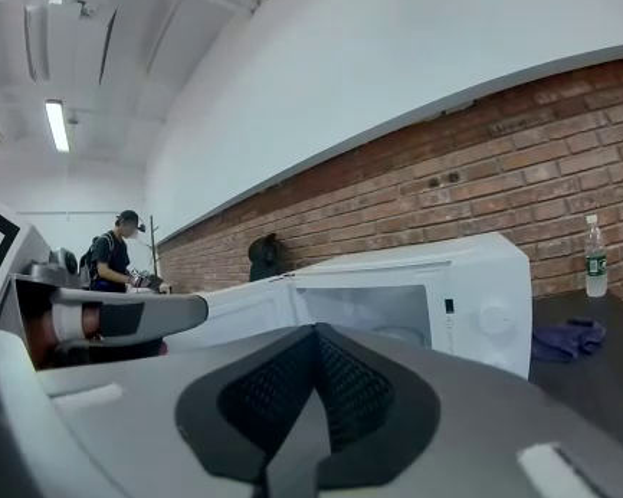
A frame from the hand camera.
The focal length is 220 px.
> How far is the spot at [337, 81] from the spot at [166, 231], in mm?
2887mm.
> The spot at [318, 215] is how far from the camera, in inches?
42.1in.
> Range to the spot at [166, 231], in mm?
2670mm.
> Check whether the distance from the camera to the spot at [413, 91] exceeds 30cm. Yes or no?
Yes.
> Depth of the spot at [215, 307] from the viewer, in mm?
382mm.
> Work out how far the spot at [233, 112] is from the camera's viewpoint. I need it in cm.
127.3cm.
